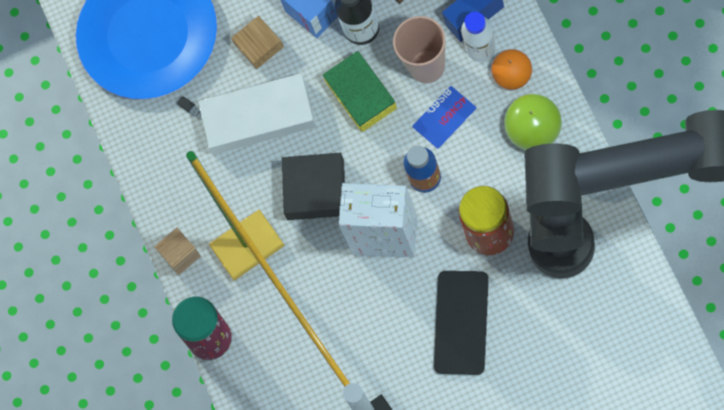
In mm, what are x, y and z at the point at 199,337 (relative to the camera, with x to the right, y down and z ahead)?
(-229, 187, 3581)

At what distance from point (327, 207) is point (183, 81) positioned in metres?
0.308

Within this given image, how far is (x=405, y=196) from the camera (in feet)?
11.743

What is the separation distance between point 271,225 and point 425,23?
373 millimetres

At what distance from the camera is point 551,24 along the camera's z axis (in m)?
4.775

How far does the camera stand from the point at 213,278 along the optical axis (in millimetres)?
3732

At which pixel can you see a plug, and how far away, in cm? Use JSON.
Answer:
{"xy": [188, 106], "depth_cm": 380.8}

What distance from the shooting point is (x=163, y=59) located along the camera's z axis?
151.15 inches

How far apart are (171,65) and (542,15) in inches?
22.19

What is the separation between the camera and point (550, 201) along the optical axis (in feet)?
10.912

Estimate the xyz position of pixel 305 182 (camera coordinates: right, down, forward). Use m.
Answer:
(-0.083, -0.033, 3.717)

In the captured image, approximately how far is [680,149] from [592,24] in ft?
4.604

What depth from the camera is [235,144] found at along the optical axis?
3769mm

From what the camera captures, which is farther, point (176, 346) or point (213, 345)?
point (176, 346)

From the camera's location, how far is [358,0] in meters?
3.685

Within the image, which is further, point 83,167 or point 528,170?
point 83,167

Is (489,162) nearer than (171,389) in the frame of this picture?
Yes

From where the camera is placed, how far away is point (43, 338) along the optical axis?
4.725 metres

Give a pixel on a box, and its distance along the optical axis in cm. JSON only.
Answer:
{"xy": [257, 114], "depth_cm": 376.3}
